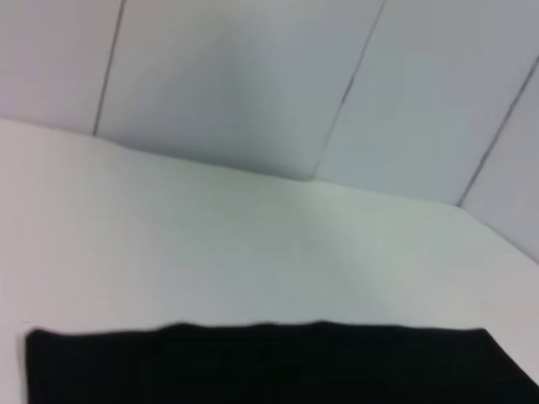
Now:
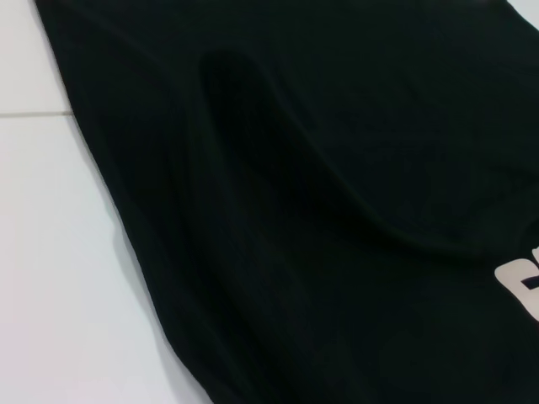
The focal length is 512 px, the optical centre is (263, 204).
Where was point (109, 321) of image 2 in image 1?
out of view
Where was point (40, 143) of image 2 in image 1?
out of view
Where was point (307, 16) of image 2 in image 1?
[292, 367]
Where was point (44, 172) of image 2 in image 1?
out of view
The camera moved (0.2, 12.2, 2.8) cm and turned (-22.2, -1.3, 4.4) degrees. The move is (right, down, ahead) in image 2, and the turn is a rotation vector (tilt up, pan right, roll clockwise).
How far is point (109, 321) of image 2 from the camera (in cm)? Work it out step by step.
Match in image 1: out of view, so can't triangulate
Depth ≈ 21.1 cm
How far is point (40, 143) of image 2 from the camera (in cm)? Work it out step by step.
Match in image 1: out of view, so can't triangulate
Depth ≈ 27.0 cm
